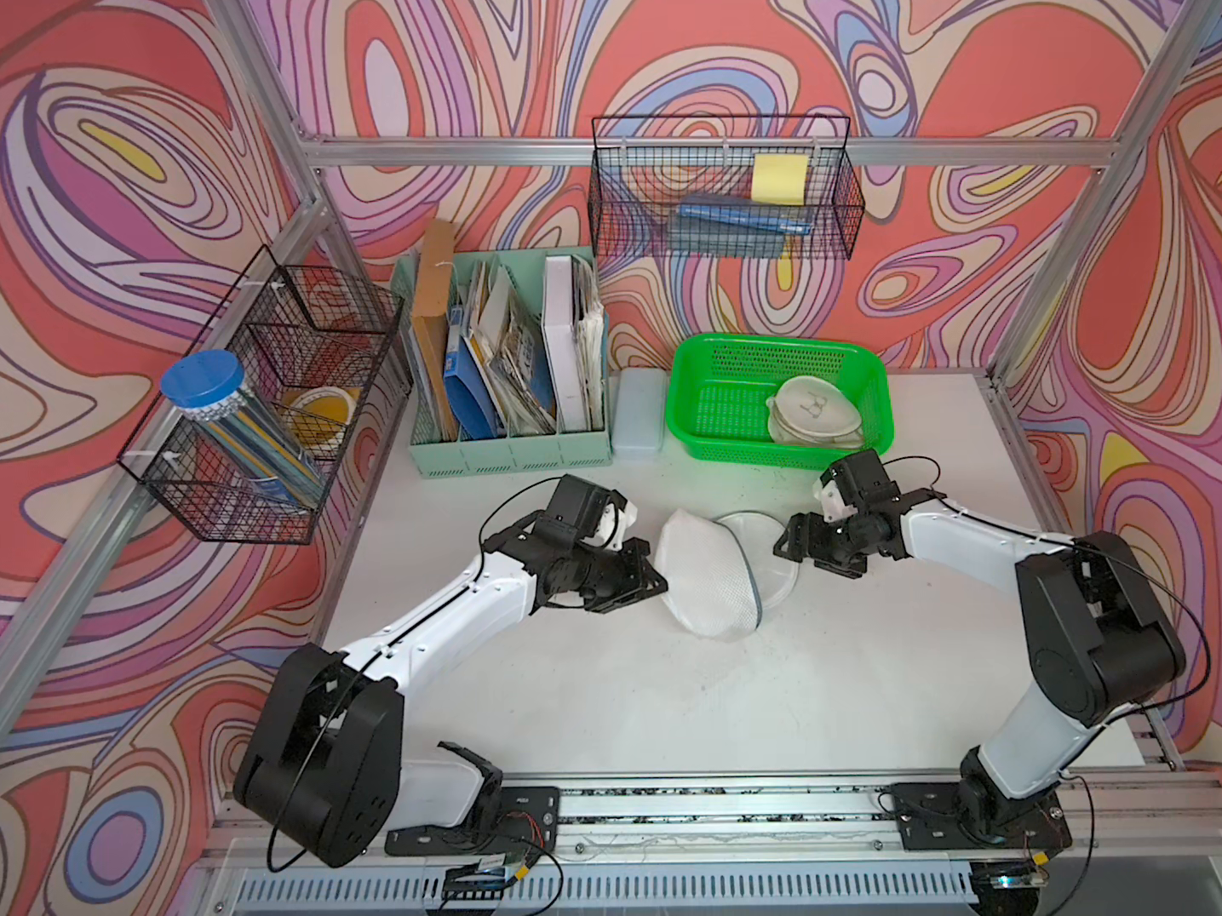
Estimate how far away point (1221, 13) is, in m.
0.762
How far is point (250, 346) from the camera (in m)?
0.775
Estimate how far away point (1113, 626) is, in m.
0.497
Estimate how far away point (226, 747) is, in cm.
77.8
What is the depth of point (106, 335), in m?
0.614
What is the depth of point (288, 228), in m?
0.892
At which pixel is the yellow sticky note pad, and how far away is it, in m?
(775, 180), 0.906 m
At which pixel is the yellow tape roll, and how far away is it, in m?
(320, 418), 0.714 m
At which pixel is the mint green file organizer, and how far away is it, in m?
(530, 354), 1.045 m
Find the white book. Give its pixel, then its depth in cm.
(570, 316), 94.0 cm
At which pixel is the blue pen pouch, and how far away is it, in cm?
(752, 218), 90.4 cm
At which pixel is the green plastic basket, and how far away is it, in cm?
(719, 386), 120.1 cm
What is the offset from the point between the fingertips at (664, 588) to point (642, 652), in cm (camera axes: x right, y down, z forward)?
-3.2, 10.4, 5.5
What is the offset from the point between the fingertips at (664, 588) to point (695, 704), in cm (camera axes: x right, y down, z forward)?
4.1, 15.7, 0.7
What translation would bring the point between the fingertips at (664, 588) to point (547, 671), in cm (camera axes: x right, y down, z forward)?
-16.1, 12.2, 3.1
